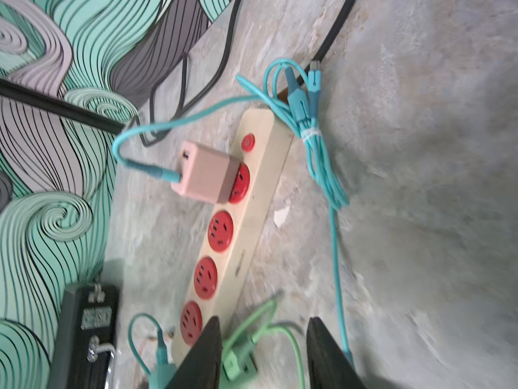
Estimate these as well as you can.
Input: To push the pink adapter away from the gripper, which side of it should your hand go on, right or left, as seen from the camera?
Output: right
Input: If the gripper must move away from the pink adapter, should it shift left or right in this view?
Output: right
